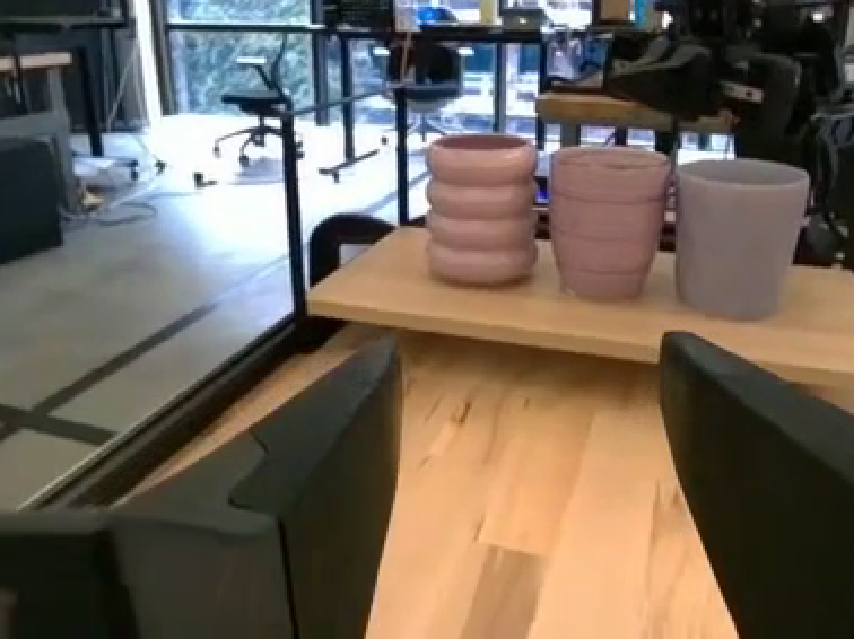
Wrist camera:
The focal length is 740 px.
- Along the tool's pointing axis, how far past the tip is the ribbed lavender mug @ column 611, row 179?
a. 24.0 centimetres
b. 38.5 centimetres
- b
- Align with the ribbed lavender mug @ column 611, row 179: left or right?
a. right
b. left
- a
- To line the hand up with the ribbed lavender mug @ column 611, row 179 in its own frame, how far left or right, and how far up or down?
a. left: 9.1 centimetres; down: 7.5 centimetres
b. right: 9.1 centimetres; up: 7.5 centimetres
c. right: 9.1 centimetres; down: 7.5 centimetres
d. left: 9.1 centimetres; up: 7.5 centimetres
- c
